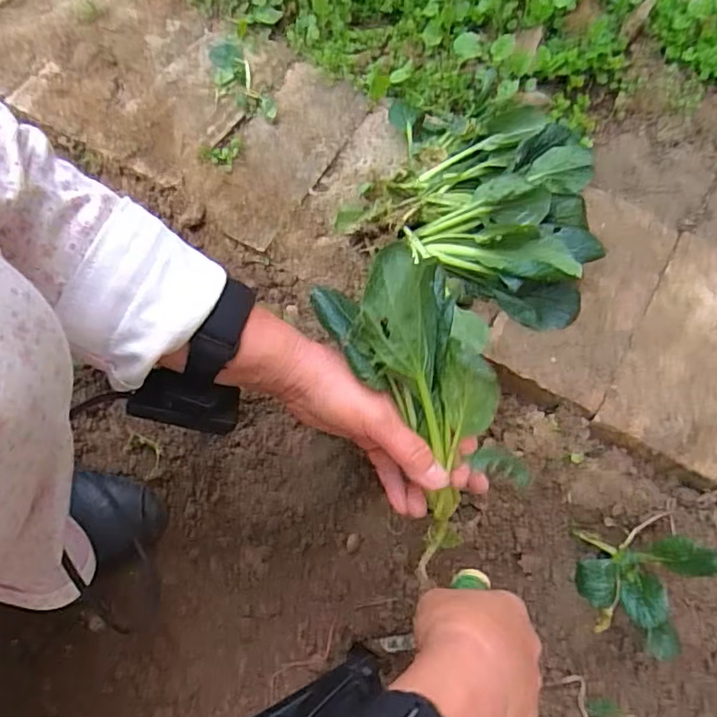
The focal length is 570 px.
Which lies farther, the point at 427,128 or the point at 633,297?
the point at 427,128

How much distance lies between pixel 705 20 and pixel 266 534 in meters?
0.71

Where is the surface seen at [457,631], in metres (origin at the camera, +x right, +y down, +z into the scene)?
(0.049, 0.134, 0.273)

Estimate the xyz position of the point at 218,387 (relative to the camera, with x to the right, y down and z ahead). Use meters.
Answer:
(-0.092, 0.019, 0.370)

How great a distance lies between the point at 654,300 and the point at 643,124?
23.1 centimetres

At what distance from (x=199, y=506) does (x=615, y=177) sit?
0.54 m

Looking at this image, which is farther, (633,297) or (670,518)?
(633,297)

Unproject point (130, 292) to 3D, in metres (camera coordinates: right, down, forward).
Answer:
(-0.125, -0.035, 0.310)

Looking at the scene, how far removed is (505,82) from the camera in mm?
609

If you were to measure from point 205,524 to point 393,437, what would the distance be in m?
0.25

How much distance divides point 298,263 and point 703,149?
0.46 m

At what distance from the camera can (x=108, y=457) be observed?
541 millimetres

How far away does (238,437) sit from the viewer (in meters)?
0.55

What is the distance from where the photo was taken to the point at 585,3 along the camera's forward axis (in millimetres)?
621

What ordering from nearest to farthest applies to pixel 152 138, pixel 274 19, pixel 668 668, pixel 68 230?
pixel 68 230 → pixel 668 668 → pixel 152 138 → pixel 274 19

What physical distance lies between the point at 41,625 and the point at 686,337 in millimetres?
620

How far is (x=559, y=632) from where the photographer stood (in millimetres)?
482

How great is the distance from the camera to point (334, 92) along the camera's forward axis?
0.65 metres

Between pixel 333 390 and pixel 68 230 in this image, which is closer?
pixel 68 230

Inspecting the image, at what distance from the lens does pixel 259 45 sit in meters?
0.68

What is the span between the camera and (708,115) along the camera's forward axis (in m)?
0.62

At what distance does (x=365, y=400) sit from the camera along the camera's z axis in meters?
0.34

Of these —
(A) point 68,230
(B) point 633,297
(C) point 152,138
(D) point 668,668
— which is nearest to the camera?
(A) point 68,230
